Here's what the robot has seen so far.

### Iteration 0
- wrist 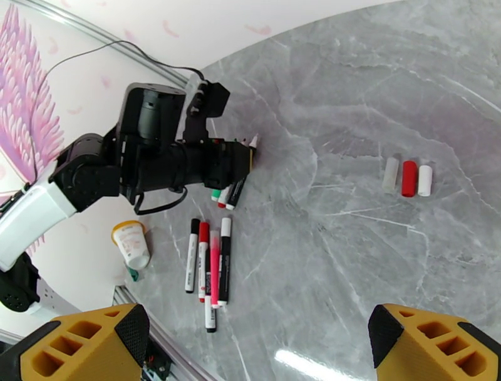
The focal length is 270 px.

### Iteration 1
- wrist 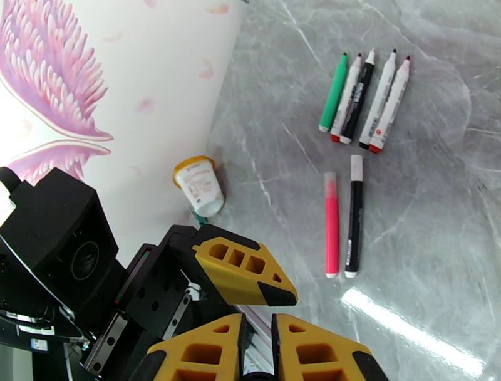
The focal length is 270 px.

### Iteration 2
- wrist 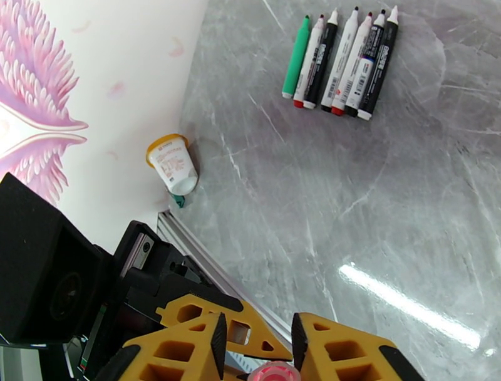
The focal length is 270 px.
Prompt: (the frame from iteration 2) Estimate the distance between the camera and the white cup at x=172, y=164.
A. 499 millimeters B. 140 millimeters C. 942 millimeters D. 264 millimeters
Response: A

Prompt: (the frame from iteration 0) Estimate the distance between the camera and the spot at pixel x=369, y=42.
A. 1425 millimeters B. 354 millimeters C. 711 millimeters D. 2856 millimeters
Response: B

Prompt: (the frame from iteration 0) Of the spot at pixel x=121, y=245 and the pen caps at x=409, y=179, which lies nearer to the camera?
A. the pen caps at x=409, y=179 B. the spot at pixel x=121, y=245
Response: A

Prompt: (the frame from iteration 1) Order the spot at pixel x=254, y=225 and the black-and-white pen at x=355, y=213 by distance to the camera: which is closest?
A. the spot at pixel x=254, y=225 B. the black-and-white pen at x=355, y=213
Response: B

